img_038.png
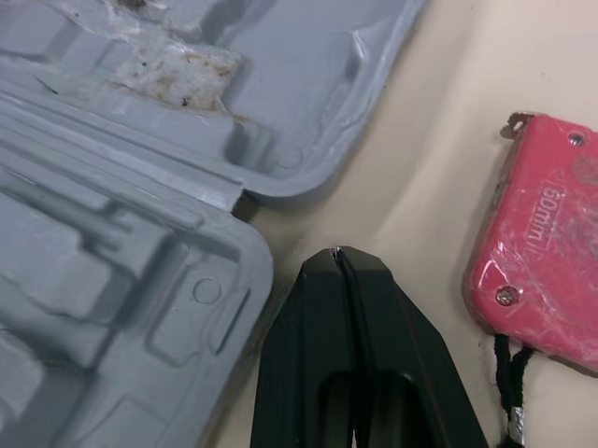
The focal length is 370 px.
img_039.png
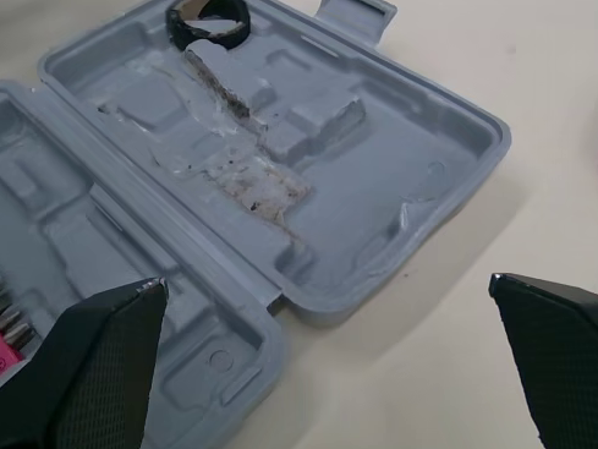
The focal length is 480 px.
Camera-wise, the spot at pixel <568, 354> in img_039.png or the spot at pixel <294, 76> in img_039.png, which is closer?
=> the spot at pixel <568, 354> in img_039.png
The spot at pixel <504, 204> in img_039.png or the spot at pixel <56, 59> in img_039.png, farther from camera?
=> the spot at pixel <56, 59> in img_039.png
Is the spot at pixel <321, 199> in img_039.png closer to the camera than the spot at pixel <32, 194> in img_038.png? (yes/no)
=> no
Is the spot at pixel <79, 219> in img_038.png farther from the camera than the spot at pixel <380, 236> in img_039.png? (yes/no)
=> no
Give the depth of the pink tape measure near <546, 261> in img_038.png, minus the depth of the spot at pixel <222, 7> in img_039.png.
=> -7 inches
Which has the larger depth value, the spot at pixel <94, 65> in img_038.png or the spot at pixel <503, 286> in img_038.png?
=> the spot at pixel <94, 65> in img_038.png
